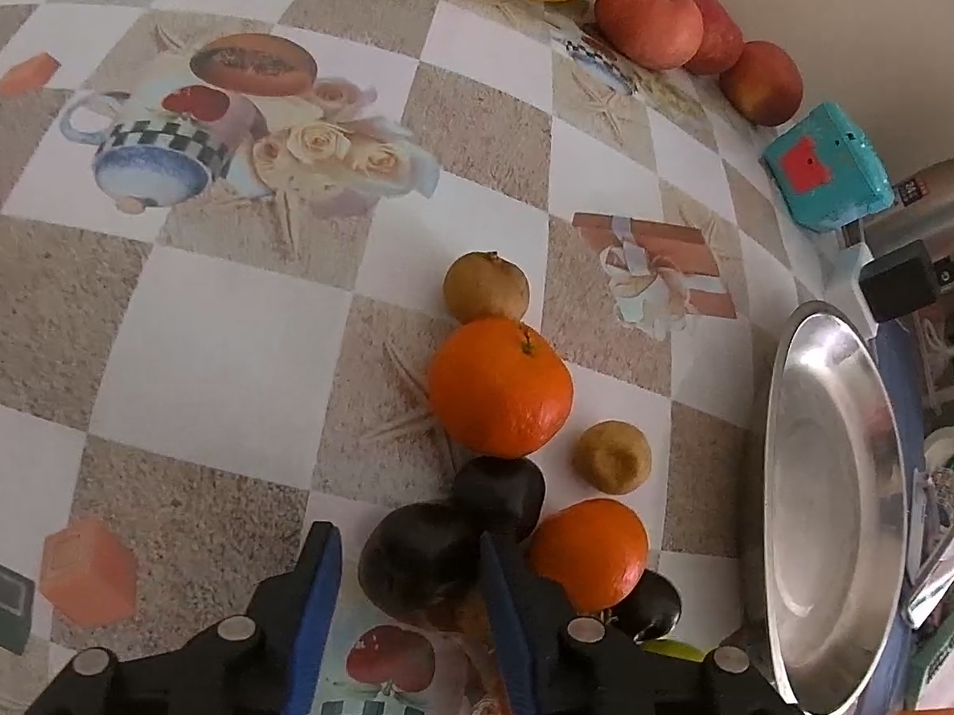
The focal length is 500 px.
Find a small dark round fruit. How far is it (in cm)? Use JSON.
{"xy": [501, 494], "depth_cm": 13.4}
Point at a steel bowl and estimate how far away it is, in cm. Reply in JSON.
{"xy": [796, 577], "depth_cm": 19.5}
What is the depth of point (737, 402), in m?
0.198
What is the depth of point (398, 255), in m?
0.158
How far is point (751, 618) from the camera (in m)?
0.165
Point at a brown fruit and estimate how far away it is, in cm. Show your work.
Pixel: (479, 287)
Edge pixels: (443, 288), (528, 284)
Size in pixels = √((528 - 443)² + (288 - 284)²) = 85 px
Physical size ≈ 2.6 cm
Distance from the camera = focal length · physical size / size in pixels = 500 · 2.6 / 85 = 15.3 cm
